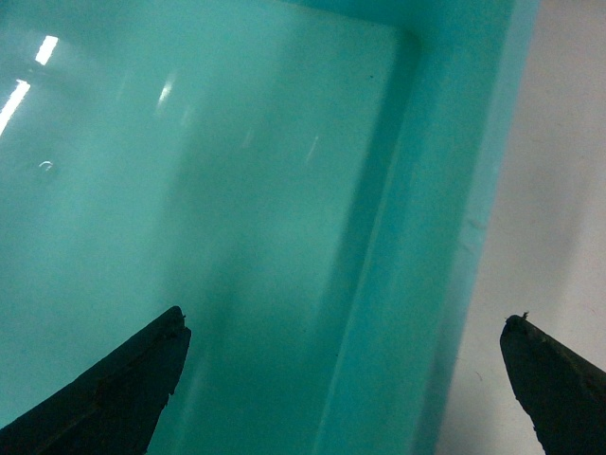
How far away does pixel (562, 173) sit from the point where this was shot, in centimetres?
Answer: 16.9 cm
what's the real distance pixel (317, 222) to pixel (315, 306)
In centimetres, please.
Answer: 3.6 cm
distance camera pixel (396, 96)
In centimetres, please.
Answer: 17.2 cm
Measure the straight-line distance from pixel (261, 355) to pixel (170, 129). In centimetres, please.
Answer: 10.9 cm
